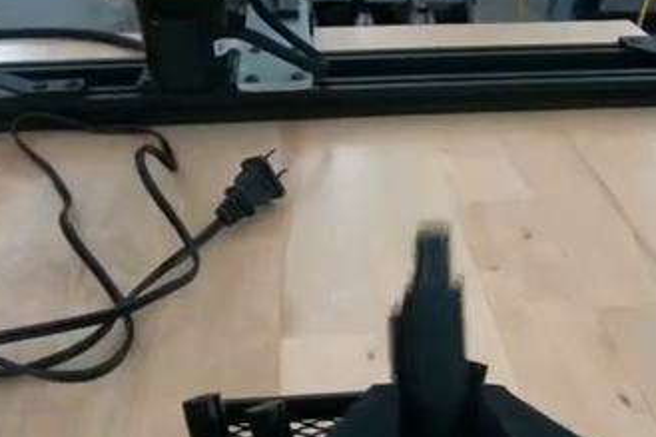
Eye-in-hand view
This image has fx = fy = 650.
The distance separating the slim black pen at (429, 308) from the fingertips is 18 millimeters.
